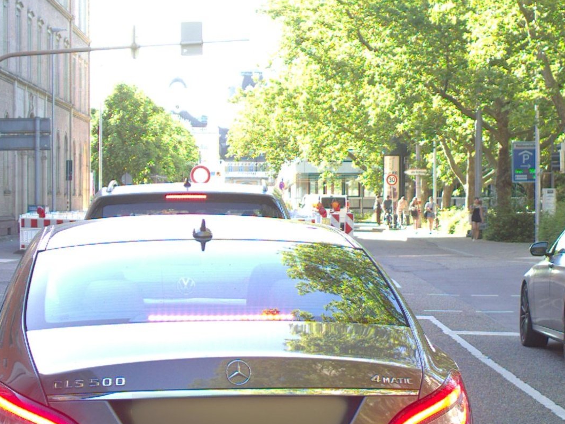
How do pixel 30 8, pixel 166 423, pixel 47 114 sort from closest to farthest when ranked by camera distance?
pixel 166 423 → pixel 30 8 → pixel 47 114

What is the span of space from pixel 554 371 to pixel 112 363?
11252mm

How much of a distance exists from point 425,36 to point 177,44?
20.5 metres

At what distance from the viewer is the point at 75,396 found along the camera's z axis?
572cm

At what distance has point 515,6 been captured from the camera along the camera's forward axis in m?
53.8

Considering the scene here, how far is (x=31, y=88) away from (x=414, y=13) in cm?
1424

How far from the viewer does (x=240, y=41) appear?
1884 inches

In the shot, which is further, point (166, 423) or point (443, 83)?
point (443, 83)

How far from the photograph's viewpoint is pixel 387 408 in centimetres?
587

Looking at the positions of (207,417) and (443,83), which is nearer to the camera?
(207,417)

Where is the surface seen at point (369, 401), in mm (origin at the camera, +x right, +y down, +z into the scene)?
(277, 598, 5811)

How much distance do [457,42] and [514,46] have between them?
10694 millimetres

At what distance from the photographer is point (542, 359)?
17.7 metres

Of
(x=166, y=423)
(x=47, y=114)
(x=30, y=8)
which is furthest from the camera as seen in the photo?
(x=47, y=114)

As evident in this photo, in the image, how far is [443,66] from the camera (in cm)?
6899

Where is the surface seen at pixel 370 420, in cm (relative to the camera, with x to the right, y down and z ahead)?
(28, 65, 576)

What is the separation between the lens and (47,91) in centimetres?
7127

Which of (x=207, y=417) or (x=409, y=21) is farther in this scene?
(x=409, y=21)

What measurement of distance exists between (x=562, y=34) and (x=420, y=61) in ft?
54.8

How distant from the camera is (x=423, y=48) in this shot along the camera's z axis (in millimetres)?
65821

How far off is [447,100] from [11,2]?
17.0 metres

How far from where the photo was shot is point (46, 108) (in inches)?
2802

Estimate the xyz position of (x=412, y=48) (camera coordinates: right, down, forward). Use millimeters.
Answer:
(4669, -5855, 65862)
